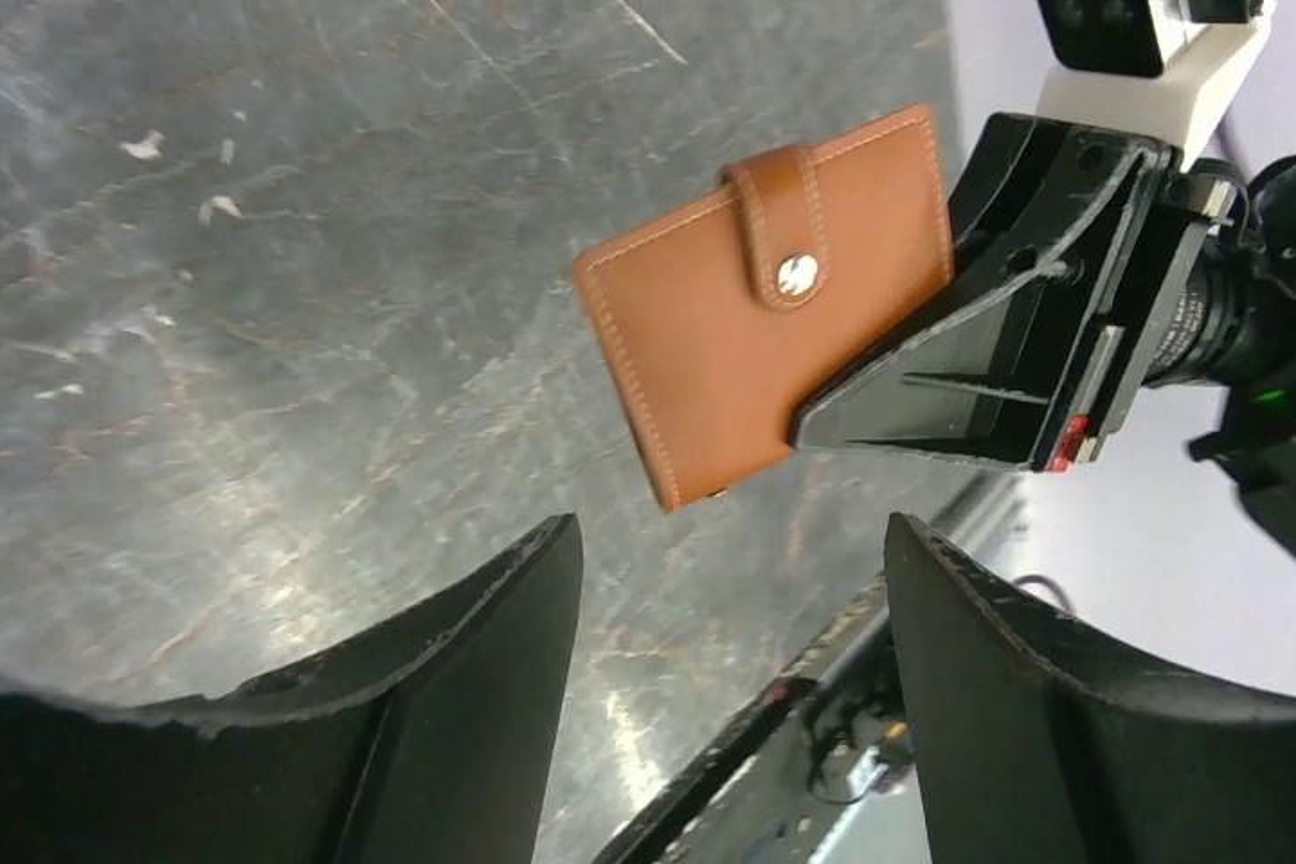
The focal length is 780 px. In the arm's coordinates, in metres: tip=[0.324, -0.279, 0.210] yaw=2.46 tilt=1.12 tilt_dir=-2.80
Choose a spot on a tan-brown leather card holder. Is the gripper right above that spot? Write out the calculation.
Tan-brown leather card holder: at (749, 288)
Where the gripper would land: (337, 482)
Offset right in the image: about 0.037 m
Offset up in the image: about 0.054 m
Image right, in the arm's axes = (cos(yaw), sin(yaw)) = (cos(2.46), sin(2.46)) = (-0.777, 0.630)
Image up, in the arm's axes = (-sin(yaw), cos(yaw)) = (-0.630, -0.777)
Move = offset right * image right + offset up * image up = 0.037 * (-0.777, 0.630) + 0.054 * (-0.630, -0.777) = (-0.063, -0.019) m
New position = tip + move = (0.324, -0.279) + (-0.063, -0.019) = (0.261, -0.298) m
Distance to move = sqrt((-0.063)^2 + (-0.019)^2) = 0.066 m
Lined up (within 0.02 m)? 0.066 >= 0.02, so no
